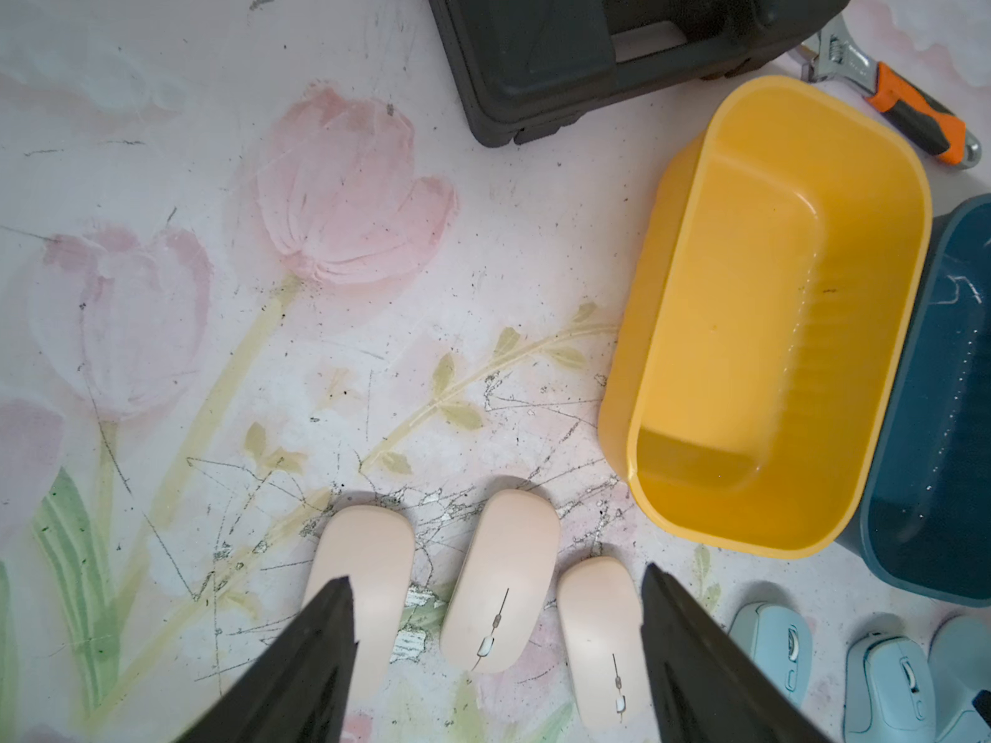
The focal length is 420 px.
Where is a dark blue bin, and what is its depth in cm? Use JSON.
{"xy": [951, 517], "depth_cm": 32.9}
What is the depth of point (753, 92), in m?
0.22
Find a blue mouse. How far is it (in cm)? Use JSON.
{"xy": [889, 678], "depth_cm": 32.5}
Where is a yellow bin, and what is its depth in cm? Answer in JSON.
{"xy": [768, 309], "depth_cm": 30.5}
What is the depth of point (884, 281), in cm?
26.5
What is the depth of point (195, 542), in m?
0.24
